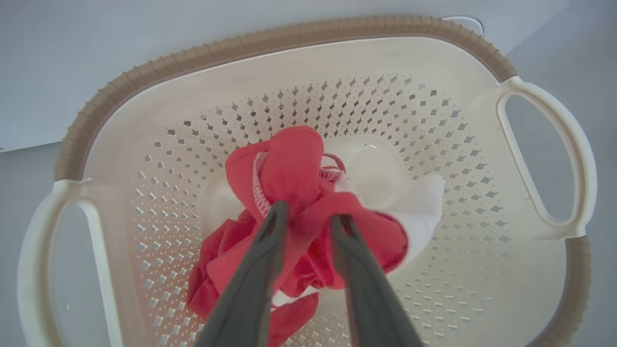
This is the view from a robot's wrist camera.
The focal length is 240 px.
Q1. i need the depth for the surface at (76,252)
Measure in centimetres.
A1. 26.5

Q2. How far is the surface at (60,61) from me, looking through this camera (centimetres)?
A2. 12.7

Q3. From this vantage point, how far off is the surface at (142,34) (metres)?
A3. 0.124

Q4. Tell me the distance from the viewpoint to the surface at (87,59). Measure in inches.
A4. 5.1

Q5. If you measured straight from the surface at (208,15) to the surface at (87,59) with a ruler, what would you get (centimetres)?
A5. 7.7

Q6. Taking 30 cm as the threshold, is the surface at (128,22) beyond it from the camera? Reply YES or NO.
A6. NO

